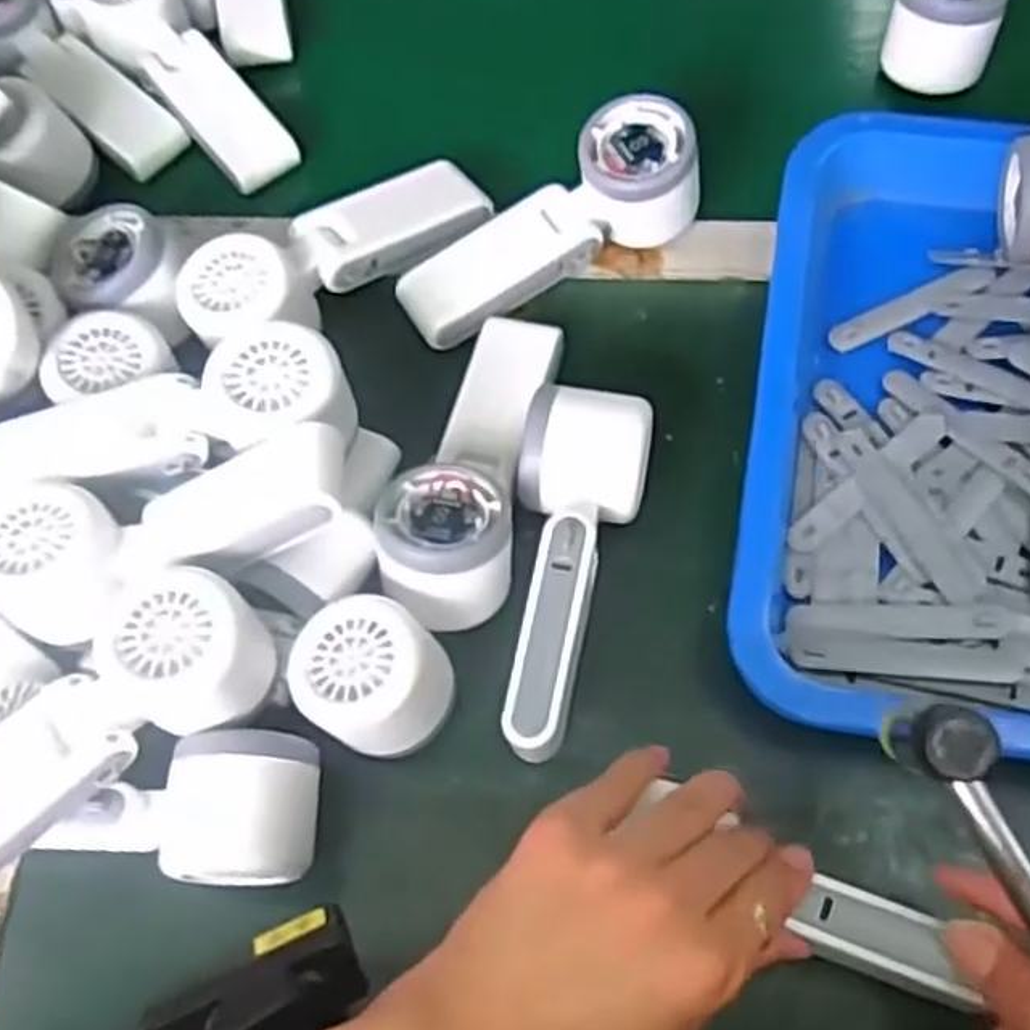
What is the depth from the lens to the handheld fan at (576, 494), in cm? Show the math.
Edge pixels: (593, 389), (538, 764)
Actual size parallel to the image plane ≈ 16.4 cm
Size in the image = √((593 - 538)² + (764 - 389)²) = 379 px
Focal length ≈ 1040 px
Depth = focal length × actual size / size in the image = 1040 × 16.4 / 379 = 45.0 cm
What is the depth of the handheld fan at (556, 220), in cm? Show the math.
Edge pixels: (433, 349), (694, 126)
Actual size parallel to the image plane ≈ 17.2 cm
Size in the image = √((694 - 433)² + (349 - 126)²) = 343 px
Depth = focal length × actual size / size in the image = 1040 × 17.2 / 343 = 52.2 cm
